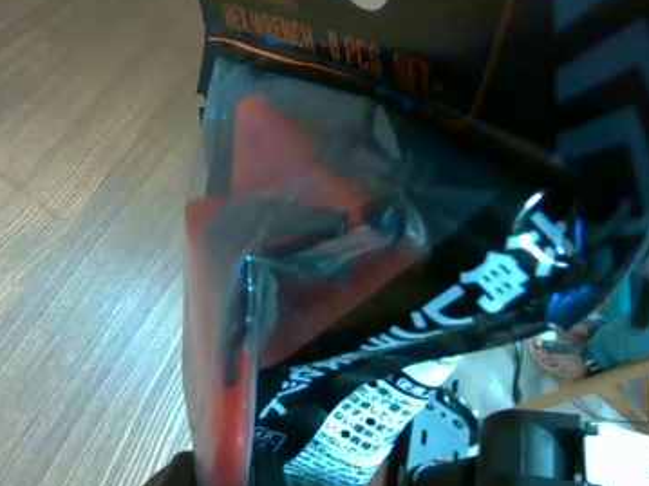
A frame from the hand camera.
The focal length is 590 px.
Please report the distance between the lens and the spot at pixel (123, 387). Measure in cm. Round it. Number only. 41
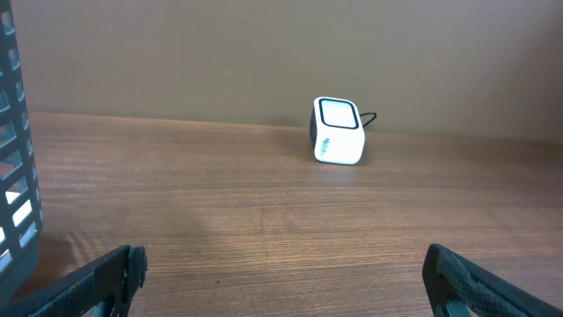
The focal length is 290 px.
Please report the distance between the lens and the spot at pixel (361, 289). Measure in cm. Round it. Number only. 30
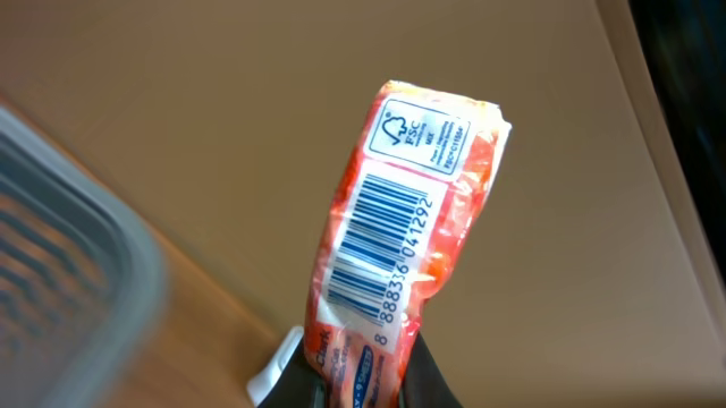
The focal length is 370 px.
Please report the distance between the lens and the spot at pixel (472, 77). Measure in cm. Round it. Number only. 54
